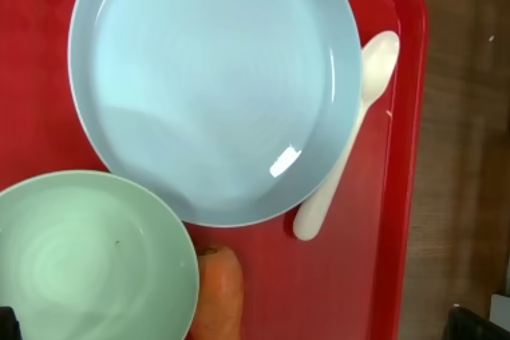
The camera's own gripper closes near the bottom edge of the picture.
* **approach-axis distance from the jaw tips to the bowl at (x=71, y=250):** 5.1 inches
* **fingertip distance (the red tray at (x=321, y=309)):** 9.7 inches
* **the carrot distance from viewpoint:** 9.8 inches
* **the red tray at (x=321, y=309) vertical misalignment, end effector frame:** down 6.3 inches
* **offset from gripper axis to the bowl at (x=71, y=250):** left 3.6 inches, down 2.8 inches
